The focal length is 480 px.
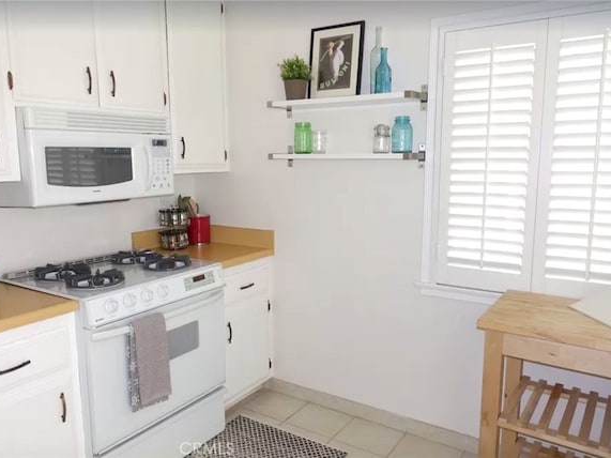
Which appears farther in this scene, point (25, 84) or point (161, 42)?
point (161, 42)

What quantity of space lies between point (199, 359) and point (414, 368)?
3.78 feet

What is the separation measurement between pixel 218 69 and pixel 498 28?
1586 mm

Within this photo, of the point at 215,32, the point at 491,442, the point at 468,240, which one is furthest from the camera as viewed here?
the point at 215,32

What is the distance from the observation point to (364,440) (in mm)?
2596

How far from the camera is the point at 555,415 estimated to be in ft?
7.35

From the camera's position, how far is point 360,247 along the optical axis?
2.70m

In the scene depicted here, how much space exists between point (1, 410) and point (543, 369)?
89.2 inches

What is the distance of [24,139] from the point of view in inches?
76.9

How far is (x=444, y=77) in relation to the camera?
233cm

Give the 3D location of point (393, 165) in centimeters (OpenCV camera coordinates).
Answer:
(46, -34, 253)

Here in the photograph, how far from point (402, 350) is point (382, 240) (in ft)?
2.02

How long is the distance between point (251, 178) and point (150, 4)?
44.0 inches

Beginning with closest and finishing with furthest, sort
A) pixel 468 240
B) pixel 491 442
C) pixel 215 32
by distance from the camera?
pixel 491 442 → pixel 468 240 → pixel 215 32

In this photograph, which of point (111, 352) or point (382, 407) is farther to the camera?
point (382, 407)

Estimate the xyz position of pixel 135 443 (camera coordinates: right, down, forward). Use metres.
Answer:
(-0.76, 0.96, 2.12)

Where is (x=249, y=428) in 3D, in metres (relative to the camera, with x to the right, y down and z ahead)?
(-0.32, 1.13, 2.69)

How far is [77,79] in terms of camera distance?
2.16 meters

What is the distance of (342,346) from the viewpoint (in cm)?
284

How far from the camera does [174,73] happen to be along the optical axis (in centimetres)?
264

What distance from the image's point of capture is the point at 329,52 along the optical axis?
8.59ft

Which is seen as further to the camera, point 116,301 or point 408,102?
point 408,102

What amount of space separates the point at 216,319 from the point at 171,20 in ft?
5.38
